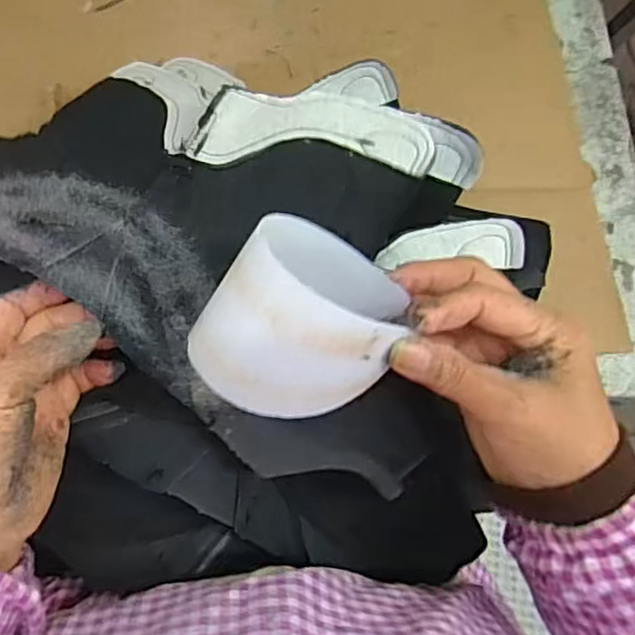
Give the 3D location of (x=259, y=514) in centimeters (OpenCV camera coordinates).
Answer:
(-3.6, 10.8, 37.1)

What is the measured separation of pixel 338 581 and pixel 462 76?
1.339ft

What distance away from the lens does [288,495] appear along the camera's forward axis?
38.7 centimetres

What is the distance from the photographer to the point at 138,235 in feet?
1.124

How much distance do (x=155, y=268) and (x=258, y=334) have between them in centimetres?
10.2

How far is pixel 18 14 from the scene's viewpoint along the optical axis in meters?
0.467

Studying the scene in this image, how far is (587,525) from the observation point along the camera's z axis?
12.21 inches

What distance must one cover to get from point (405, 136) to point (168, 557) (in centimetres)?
27.5

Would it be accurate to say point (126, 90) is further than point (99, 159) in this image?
Yes

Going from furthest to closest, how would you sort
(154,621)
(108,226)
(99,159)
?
(99,159) > (108,226) > (154,621)

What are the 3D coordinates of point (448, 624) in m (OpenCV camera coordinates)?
(0.054, 0.137, 0.329)

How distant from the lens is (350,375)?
0.296 m

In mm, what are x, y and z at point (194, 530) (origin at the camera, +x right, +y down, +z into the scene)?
(-73, 121, 375)

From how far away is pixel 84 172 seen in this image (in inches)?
14.35

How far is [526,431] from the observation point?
0.302 m

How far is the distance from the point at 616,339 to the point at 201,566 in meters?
0.350

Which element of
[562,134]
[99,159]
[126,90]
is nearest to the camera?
[99,159]

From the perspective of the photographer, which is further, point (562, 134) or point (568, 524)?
point (562, 134)

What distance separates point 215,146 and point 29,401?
184mm

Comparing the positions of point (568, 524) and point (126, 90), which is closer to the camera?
point (568, 524)

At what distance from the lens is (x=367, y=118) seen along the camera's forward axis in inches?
14.47

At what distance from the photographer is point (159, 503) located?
0.370 m

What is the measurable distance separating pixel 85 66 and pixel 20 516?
0.369 meters
